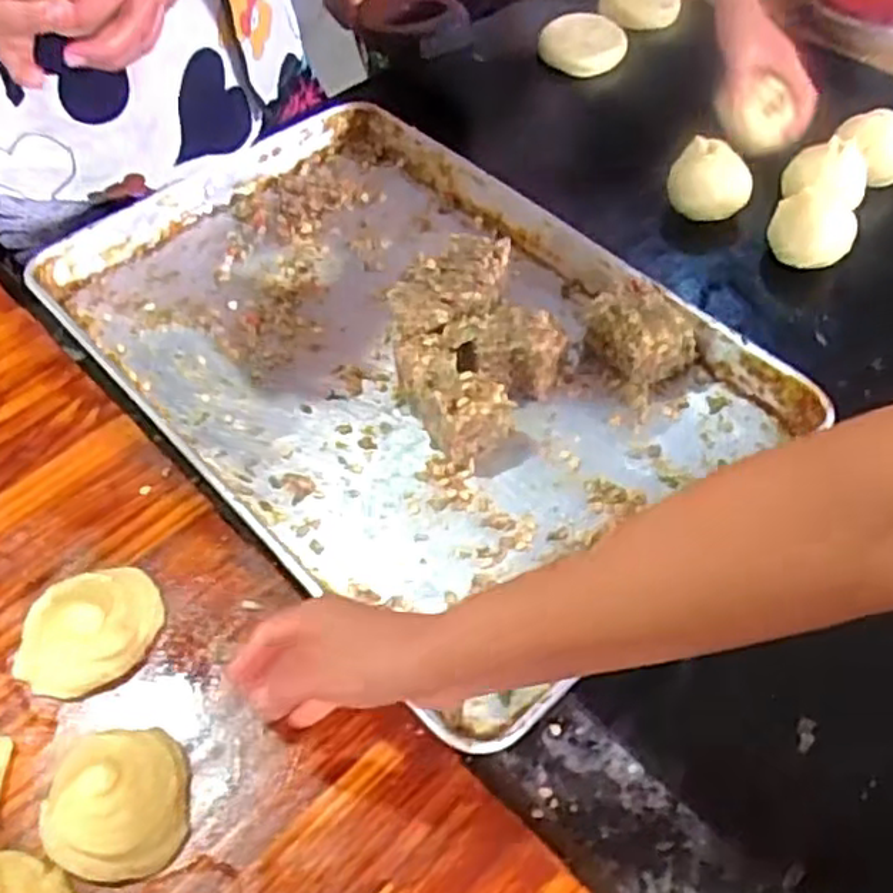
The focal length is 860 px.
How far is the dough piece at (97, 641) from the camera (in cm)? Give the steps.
Endpoints: (22, 625), (164, 625)
Actual span ≈ 9.2 cm
Apparent span = 164 − 22 = 142 px
Distance = focal length × actual span / apparent span = 860 × 9.2 / 142 = 55.7 cm
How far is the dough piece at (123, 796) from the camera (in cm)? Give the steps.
Endpoints: (114, 730), (114, 883)
Actual span ≈ 8.8 cm
Apparent span = 883 − 730 = 153 px
Distance = focal length × actual span / apparent span = 860 × 8.8 / 153 = 49.5 cm
